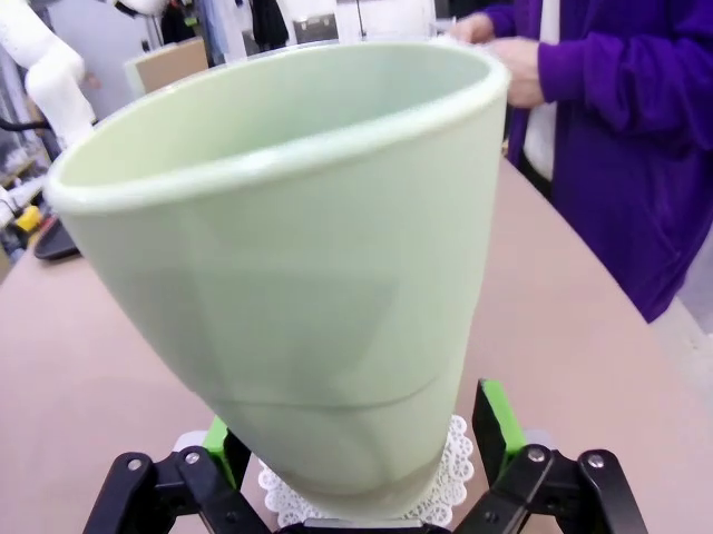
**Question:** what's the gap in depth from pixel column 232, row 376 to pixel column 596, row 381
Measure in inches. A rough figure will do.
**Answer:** 4

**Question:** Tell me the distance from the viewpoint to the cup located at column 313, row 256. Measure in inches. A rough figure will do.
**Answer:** 2

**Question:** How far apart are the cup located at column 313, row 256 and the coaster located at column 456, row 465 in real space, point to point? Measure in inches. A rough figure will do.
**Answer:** 6

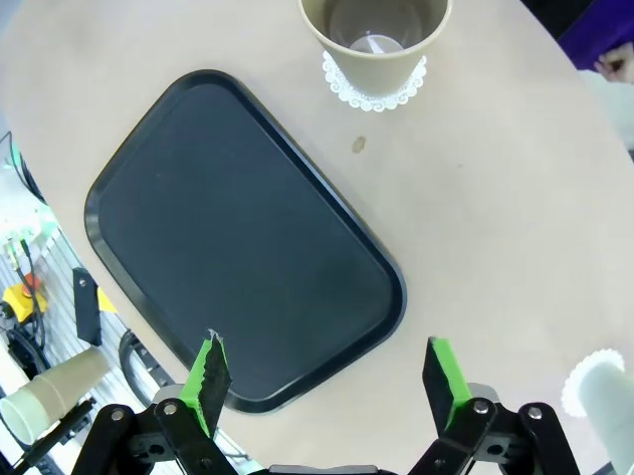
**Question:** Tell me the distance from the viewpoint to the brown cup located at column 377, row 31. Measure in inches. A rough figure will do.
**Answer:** 12

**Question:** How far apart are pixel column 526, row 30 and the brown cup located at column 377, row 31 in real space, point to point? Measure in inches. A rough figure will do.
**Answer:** 6

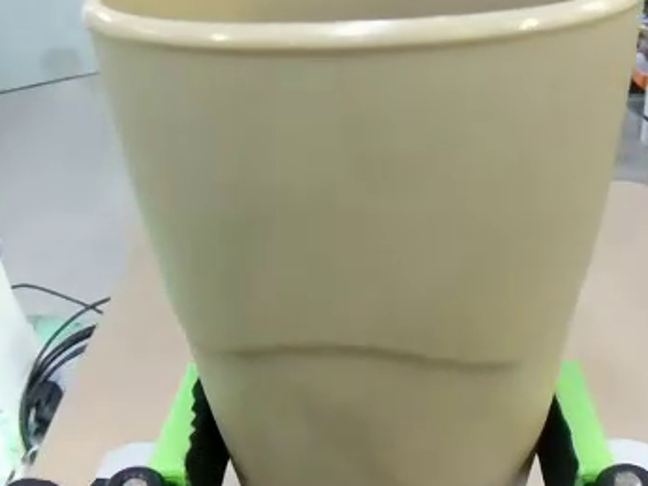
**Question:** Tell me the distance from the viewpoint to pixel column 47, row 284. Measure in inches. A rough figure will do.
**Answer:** 85

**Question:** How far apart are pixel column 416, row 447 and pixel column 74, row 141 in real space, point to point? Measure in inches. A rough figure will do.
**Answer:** 129

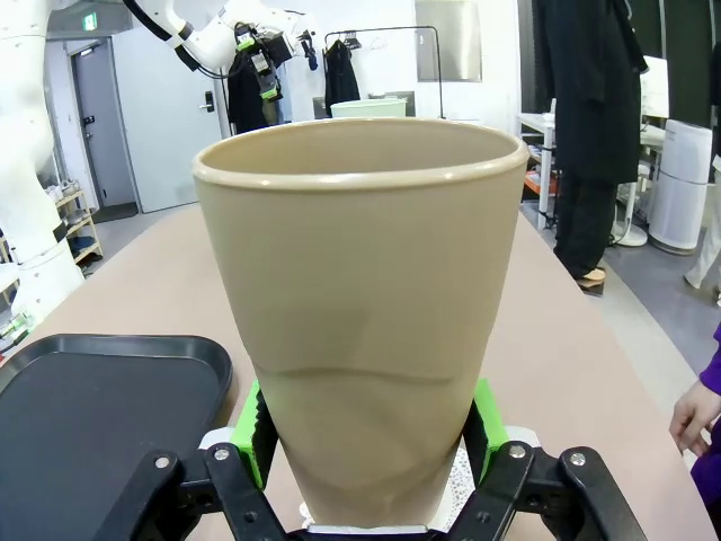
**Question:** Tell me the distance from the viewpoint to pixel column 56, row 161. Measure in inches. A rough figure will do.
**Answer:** 107

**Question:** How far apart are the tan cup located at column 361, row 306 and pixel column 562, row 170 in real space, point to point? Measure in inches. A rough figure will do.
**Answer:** 79

